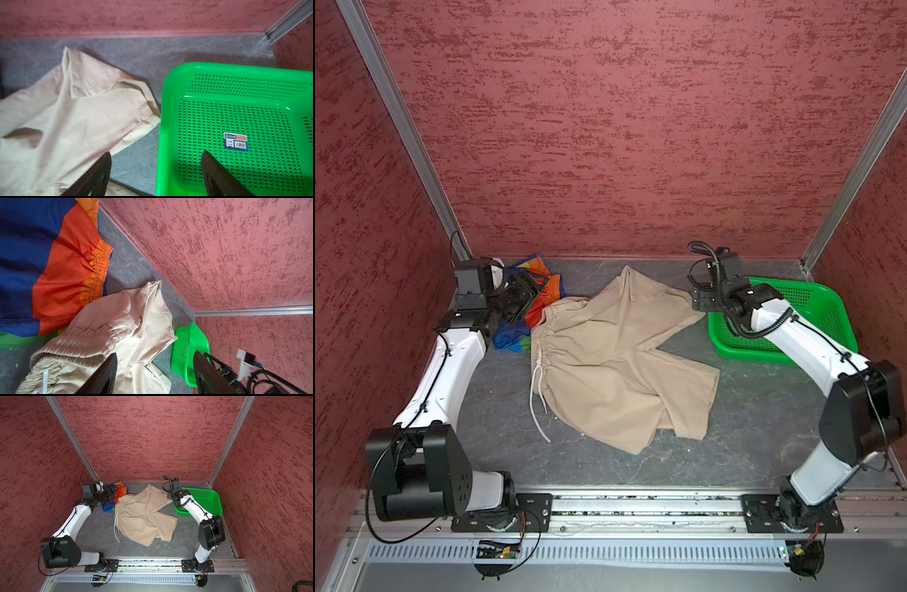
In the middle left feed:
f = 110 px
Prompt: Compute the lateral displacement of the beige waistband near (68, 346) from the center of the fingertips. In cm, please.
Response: For the beige waistband near (68, 346): 11.9 centimeters left.

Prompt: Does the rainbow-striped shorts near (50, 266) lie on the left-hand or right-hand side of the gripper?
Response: The rainbow-striped shorts near (50, 266)? left.

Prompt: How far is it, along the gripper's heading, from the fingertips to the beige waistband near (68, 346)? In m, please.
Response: 0.045 meters more.

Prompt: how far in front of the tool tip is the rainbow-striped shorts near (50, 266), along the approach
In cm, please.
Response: Estimated 13.4 centimeters.

